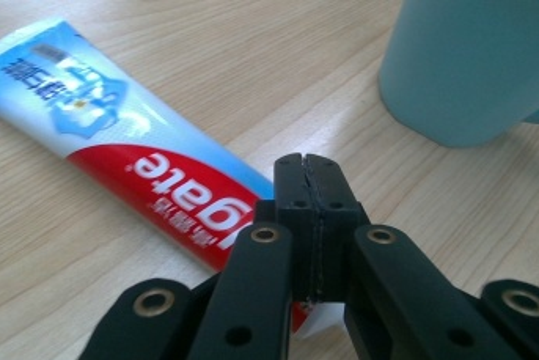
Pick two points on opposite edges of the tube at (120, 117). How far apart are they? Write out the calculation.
True span: about 4.1 cm
Endpoints: (84, 170), (142, 87)
Span in pixels = sqrt((142 - 84)^2 + (170 - 87)^2) = 101 px
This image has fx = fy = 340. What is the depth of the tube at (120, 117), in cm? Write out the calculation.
Depth = focal length * true span / span in pixels = 340 * 4.1 / 101 = 13.8 cm
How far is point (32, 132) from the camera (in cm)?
13.2
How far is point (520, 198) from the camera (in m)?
0.165
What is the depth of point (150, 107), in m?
0.136
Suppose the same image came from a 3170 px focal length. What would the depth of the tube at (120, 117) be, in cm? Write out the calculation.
Depth = focal length * true span / span in pixels = 3170 * 4.1 / 101 = 128.7 cm
